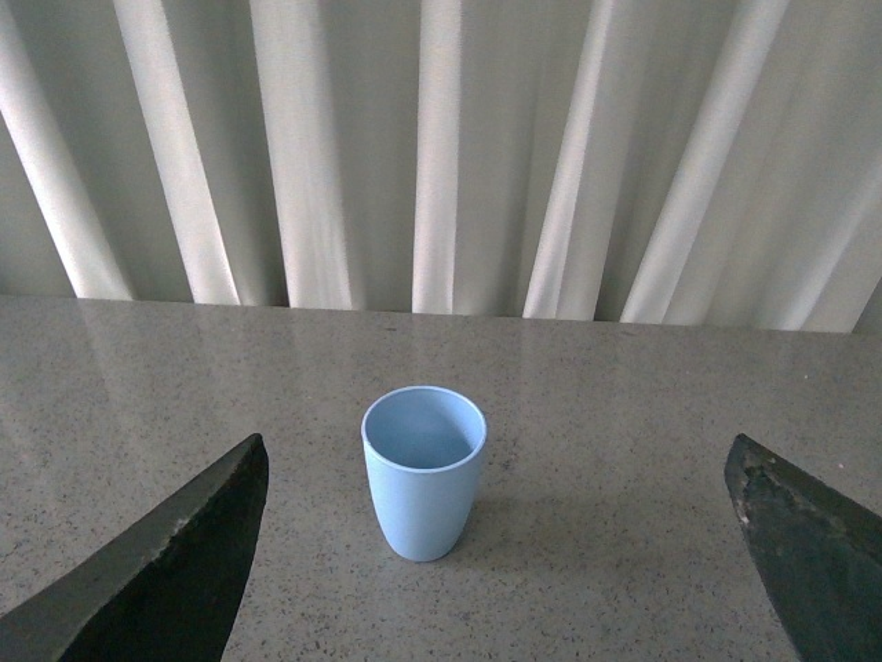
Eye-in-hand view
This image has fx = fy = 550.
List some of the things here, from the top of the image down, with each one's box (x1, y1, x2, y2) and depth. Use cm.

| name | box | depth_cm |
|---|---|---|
| white curtain | [0, 0, 882, 332] | 58.3 |
| light blue cup | [361, 386, 486, 561] | 40.2 |

